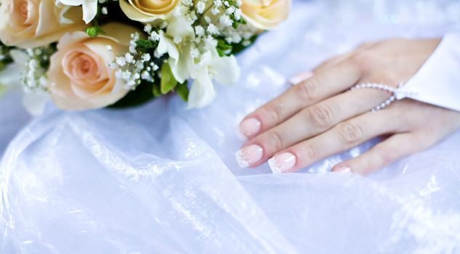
How far away does the cream rose seen at [88, 69] sit from the point where this was shot? Use centimetres. Answer: 43.4
Where along the depth axis is pixel [435, 125], counting from the camera? Use centimetres. Answer: 47.2
Who's closer to the camera, pixel [360, 68] or pixel [190, 27]? Answer: pixel [190, 27]
Now find how far pixel [131, 98] is from the cream rose seen at [88, 69]. Use centimetres. Answer: 5.8
Pixel [360, 68] to pixel [190, 27], how far? Use centimetres. Answer: 13.6
